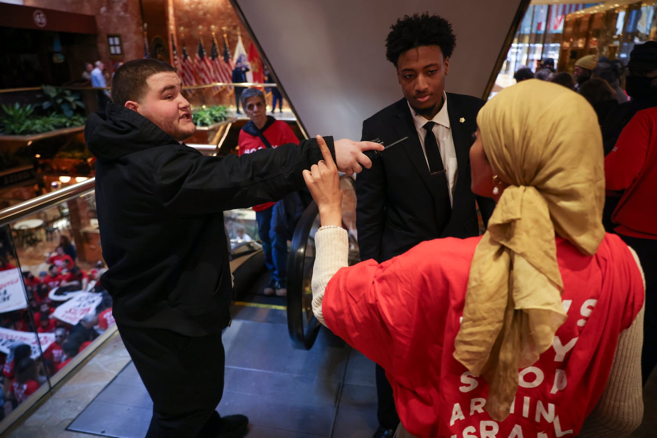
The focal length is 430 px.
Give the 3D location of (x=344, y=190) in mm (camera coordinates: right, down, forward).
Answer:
(155, -276, 4105)

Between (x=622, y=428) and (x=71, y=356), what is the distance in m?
2.88

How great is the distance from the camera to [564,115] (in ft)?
2.58

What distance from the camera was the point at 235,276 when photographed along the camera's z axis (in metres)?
3.92

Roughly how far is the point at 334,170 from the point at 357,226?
2.38ft

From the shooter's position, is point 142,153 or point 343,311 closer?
point 343,311

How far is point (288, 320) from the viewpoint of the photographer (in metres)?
2.40

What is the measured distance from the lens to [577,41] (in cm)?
574

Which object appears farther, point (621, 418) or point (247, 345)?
point (247, 345)

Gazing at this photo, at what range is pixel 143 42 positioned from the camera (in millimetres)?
12047

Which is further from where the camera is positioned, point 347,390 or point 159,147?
point 347,390

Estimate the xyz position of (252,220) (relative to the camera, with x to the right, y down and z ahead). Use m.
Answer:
(-0.90, 0.02, 5.10)

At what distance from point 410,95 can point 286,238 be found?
1990 mm

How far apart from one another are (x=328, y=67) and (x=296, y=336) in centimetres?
184

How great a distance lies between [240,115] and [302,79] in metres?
9.39

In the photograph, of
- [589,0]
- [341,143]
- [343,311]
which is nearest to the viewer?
[343,311]

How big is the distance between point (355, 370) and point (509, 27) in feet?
7.32

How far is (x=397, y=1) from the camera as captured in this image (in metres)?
2.50

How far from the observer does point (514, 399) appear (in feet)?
3.21

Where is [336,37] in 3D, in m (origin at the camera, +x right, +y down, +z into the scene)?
(0.05, -1.18, 2.80)

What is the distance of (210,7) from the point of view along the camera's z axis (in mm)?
13469

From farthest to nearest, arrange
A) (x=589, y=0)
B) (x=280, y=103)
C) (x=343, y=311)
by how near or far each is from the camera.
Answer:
(x=280, y=103) → (x=589, y=0) → (x=343, y=311)

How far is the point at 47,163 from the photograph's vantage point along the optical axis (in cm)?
878
